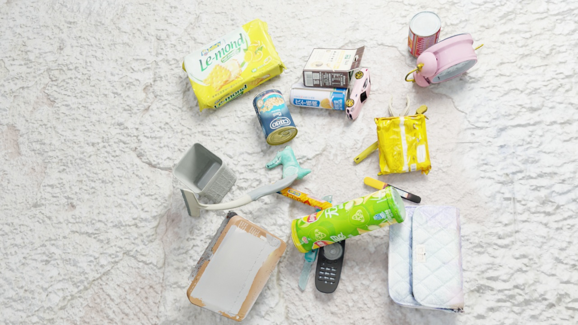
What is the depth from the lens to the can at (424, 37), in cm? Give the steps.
Opposite edges: (417, 13), (417, 57)
Physical span across the line of sight: about 9.8 cm
Span in pixels = 57 - 13 = 44 px
Focal length: about 410 px
Depth = focal length * physical span / span in pixels = 410 * 9.8 / 44 = 91.3 cm
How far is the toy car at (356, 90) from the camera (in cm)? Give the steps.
Opposite edges: (365, 68), (351, 120)
Physical span across the line of sight: about 12.1 cm
Span in pixels = sqrt((365 - 351)^2 + (120 - 68)^2) = 54 px
Depth = focal length * physical span / span in pixels = 410 * 12.1 / 54 = 91.9 cm
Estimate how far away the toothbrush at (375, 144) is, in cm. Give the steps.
Opposite edges: (354, 162), (426, 106)
Physical span across the line of sight: about 19.5 cm
Span in pixels = sqrt((426 - 354)^2 + (162 - 106)^2) = 91 px
Depth = focal length * physical span / span in pixels = 410 * 19.5 / 91 = 87.9 cm
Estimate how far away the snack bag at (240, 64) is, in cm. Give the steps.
Opposite edges: (191, 87), (273, 43)
Physical span across the line of sight: about 23.0 cm
Span in pixels = sqrt((273 - 191)^2 + (87 - 43)^2) = 93 px
Depth = focal length * physical span / span in pixels = 410 * 23.0 / 93 = 101.4 cm
